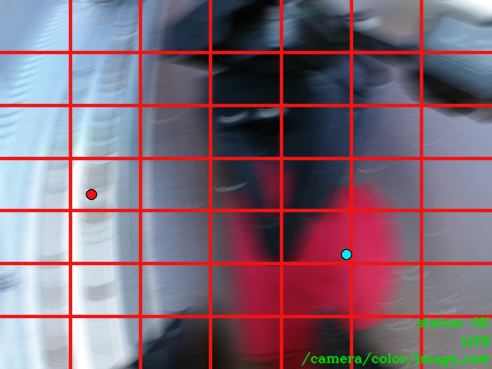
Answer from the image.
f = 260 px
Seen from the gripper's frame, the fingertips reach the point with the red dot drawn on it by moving 9.5 centimetres to the left, 2.7 centimetres up and 5.8 centimetres forward.
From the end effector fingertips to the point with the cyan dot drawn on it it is 6.1 centimetres.
